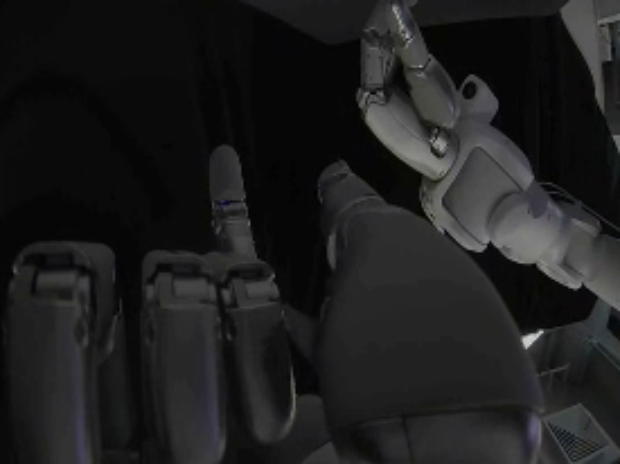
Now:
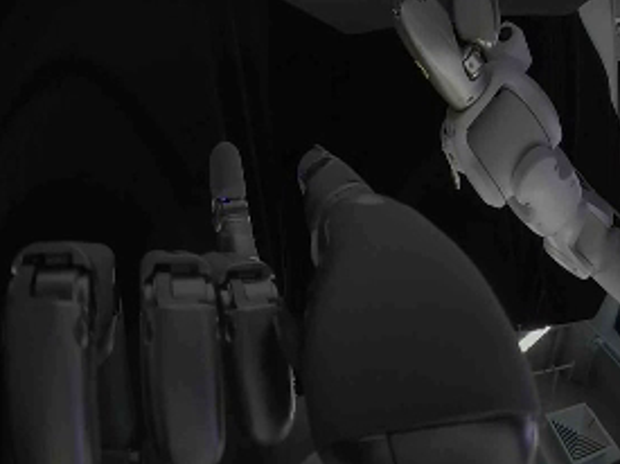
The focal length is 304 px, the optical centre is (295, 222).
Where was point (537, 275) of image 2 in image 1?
[528, 280]
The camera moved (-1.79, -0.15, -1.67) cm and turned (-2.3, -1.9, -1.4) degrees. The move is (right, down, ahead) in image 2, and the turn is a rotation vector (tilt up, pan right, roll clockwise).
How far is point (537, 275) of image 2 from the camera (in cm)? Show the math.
In image 1: (528, 280)
Lens distortion: too large to triangulate
Estimated depth ≈ 106.4 cm
